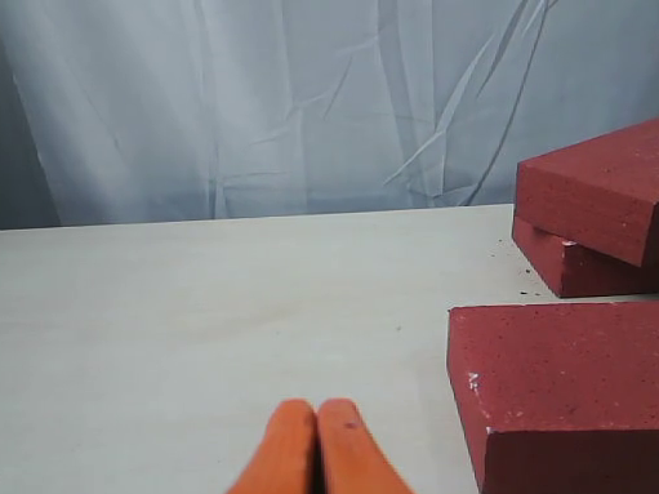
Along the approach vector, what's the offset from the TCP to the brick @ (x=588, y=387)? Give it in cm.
20.0
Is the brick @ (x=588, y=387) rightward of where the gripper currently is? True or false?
true
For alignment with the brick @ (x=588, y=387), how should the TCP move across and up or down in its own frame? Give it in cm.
14.8 right and 10.2 down
